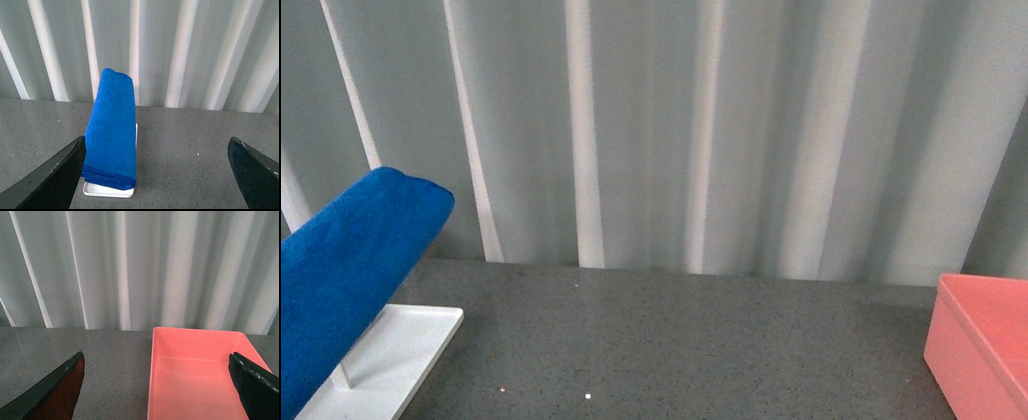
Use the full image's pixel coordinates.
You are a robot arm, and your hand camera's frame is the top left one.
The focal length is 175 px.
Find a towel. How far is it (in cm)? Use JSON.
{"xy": [111, 130], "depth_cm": 33.4}
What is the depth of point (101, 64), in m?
0.591
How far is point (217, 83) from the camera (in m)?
0.624
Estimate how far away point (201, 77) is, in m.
0.633
